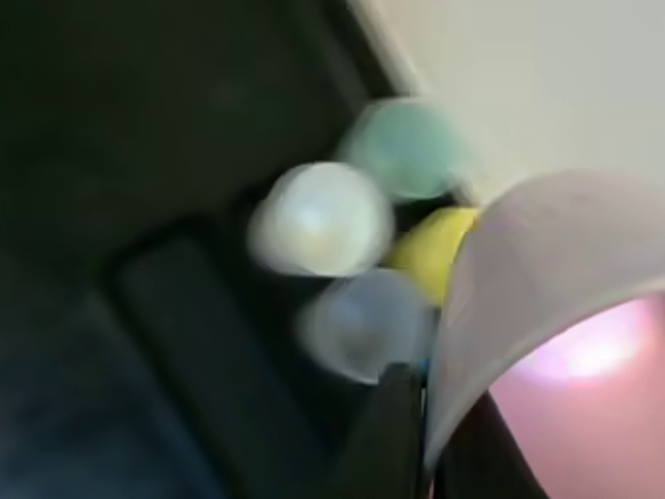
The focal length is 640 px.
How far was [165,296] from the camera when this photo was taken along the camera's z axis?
1.432 ft

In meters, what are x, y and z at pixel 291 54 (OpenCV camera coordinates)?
(-0.031, -0.154, 0.503)

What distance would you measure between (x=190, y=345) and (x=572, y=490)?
343 mm

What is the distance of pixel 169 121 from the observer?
45.6 centimetres

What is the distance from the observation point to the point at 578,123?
1.287ft

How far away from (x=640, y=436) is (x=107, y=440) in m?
0.350

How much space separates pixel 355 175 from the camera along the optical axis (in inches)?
16.22

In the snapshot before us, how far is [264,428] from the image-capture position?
0.449 meters

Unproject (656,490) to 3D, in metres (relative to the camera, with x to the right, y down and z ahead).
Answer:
(0.063, 0.047, 0.122)

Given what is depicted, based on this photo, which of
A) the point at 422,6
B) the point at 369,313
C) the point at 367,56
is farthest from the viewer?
the point at 367,56

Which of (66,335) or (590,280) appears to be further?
(66,335)

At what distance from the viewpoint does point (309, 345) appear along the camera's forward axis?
471 mm

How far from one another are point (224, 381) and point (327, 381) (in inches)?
2.92

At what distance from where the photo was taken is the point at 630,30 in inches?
13.27

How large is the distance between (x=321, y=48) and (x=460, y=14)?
12.6 cm

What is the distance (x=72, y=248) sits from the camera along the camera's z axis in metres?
0.418

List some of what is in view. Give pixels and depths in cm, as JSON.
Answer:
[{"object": "black tray", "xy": [204, 369], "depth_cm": 44.0}]
